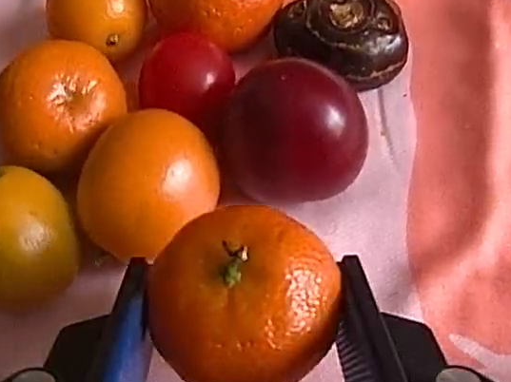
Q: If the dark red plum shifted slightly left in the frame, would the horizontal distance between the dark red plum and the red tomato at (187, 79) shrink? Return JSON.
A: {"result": "yes"}
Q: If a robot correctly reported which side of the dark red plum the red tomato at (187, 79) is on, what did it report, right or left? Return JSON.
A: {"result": "left"}
